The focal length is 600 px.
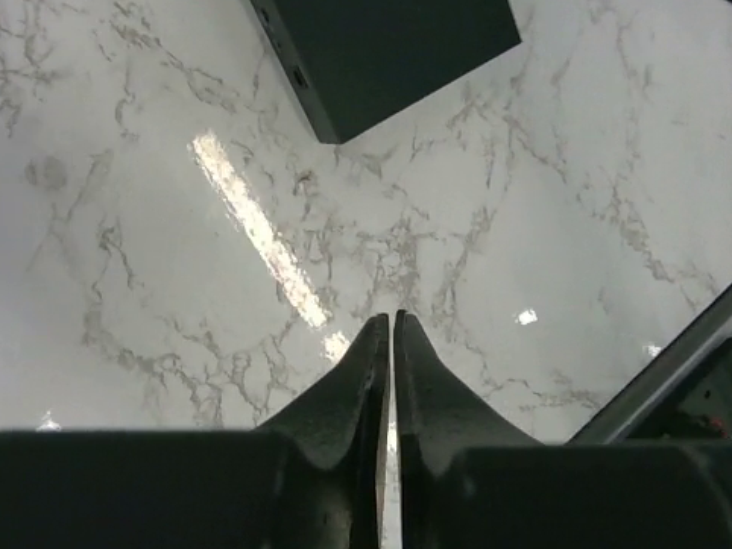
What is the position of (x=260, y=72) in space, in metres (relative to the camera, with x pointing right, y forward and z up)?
(-0.042, 0.238, 0.081)

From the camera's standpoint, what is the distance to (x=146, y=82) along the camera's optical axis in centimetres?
22.1

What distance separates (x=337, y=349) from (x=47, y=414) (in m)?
0.120

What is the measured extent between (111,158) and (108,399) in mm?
95

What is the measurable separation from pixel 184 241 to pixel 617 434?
0.293 meters

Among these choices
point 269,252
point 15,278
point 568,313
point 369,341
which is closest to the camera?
point 369,341

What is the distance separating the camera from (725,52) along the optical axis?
0.354m

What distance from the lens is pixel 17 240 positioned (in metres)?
0.216

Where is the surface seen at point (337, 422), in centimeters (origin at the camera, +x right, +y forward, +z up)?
(-0.4, 8.3, -2.0)

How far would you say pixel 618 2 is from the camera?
30.8cm

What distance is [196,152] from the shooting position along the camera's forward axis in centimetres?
23.4

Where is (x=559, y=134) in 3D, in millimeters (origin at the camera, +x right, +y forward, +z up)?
(103, 310, 75)

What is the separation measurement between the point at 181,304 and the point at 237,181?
0.055m

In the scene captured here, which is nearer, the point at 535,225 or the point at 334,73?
the point at 334,73

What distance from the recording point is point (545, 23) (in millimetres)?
291

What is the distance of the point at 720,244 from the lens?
393 mm

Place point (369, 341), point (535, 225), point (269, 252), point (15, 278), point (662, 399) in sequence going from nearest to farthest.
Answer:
point (369, 341) < point (15, 278) < point (269, 252) < point (535, 225) < point (662, 399)

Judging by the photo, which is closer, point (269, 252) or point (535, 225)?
point (269, 252)

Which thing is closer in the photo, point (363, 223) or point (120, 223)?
point (120, 223)

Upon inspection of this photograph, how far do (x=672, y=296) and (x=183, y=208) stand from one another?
1.022ft

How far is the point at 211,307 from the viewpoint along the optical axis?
251 millimetres

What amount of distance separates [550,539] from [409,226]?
0.256m

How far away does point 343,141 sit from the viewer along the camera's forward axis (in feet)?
0.766
